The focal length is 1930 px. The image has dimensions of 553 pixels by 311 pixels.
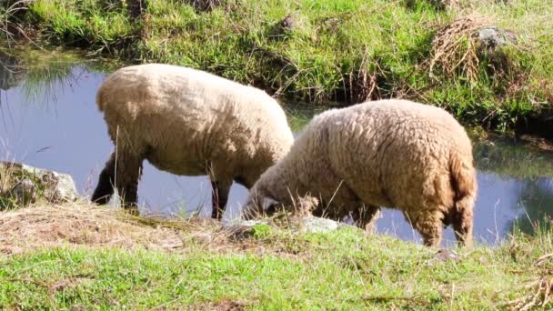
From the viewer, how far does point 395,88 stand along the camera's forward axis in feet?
90.1

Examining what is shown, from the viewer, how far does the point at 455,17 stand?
29.9 metres

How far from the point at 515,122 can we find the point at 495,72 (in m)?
1.36

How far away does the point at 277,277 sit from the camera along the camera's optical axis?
36.8 ft

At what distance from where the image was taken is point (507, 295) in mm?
10641

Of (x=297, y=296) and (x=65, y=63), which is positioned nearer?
(x=297, y=296)

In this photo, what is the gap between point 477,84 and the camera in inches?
1090

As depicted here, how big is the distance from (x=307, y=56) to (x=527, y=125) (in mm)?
3854

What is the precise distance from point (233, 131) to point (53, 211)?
15.1 feet

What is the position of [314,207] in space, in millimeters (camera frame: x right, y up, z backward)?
(321, -445, -16469)

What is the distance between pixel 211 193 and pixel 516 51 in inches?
383

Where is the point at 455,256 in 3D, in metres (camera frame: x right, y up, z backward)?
(1.13, -0.64, -12.25)

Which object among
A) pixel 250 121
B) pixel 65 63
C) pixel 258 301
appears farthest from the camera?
pixel 65 63

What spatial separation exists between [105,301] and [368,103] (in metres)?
5.96

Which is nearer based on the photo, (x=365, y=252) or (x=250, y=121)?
(x=365, y=252)

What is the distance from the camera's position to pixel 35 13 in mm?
33312

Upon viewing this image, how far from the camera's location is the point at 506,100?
2695cm

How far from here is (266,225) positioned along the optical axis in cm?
1309

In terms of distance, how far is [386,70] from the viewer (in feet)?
92.5

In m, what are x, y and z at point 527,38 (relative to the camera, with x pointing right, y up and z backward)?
(3.73, 1.74, -28.72)

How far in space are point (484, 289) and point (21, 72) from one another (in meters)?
20.0

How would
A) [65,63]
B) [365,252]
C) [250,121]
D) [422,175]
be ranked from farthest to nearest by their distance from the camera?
1. [65,63]
2. [250,121]
3. [422,175]
4. [365,252]

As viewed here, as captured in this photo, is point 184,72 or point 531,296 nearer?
point 531,296
